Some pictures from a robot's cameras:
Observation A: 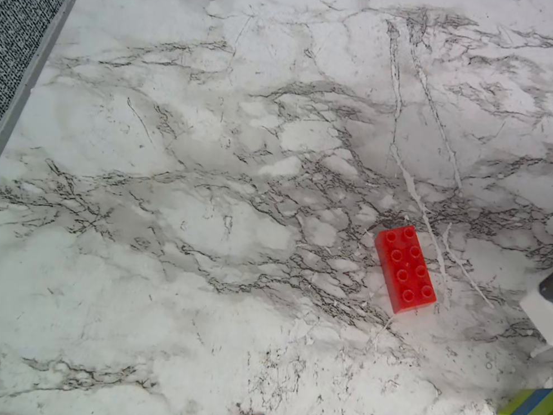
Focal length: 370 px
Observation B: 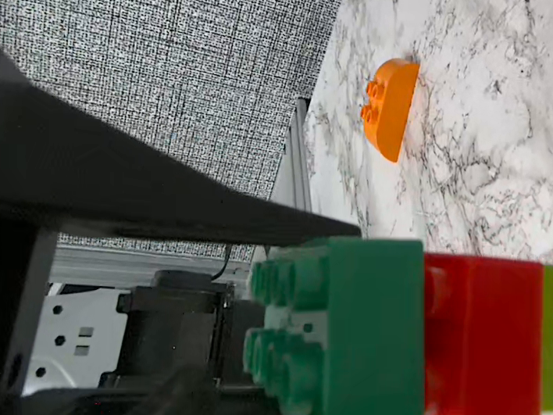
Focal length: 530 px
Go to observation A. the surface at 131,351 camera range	28.4 cm
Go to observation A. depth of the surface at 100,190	33.7 cm
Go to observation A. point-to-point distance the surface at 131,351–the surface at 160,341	2.1 cm
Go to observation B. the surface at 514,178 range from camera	20.8 cm
